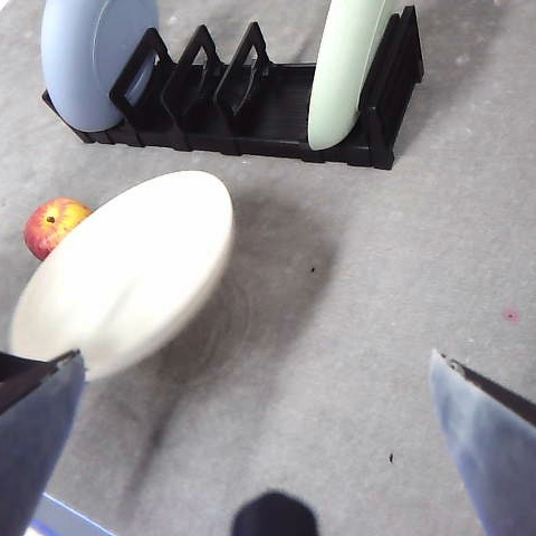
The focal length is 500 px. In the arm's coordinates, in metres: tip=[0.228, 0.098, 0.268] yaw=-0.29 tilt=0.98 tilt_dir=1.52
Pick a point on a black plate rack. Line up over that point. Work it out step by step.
Black plate rack: pixel (236, 108)
Going straight down, the gripper lands at: (391, 503)
Error right in the picture ~ -0.110 m
Error up in the picture ~ 0.375 m
Picture right, in the arm's axes = (cos(yaw), sin(yaw)) = (cos(-0.29), sin(-0.29)) = (0.958, -0.286)
Picture up, in the arm's axes = (-sin(yaw), cos(yaw)) = (0.286, 0.958)
Move = error right * picture right + error up * picture up = -0.110 * (0.958, -0.286) + 0.375 * (0.286, 0.958) = (0.002, 0.391) m
New position = tip + move = (0.228, 0.098) + (0.002, 0.391) = (0.230, 0.489) m
Distance to move = sqrt(0.002**2 + 0.391**2) = 0.391 m
Lined up before the move (within 0.02 m)? 0.391 >= 0.02, so no
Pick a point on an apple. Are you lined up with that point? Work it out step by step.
Apple: pixel (60, 214)
Going straight down, the gripper lands at: (391, 503)
Error right in the picture ~ -0.279 m
Error up in the picture ~ 0.256 m
Picture right, in the arm's axes = (cos(yaw), sin(yaw)) = (cos(-0.29), sin(-0.29)) = (0.958, -0.286)
Picture up, in the arm's axes = (-sin(yaw), cos(yaw)) = (0.286, 0.958)
Move = error right * picture right + error up * picture up = -0.279 * (0.958, -0.286) + 0.256 * (0.286, 0.958) = (-0.194, 0.325) m
New position = tip + move = (0.228, 0.098) + (-0.194, 0.325) = (0.034, 0.423) m
Distance to move = sqrt((-0.194)**2 + 0.325**2) = 0.378 m
Lined up (within 0.02 m)? 0.378 >= 0.02, so no
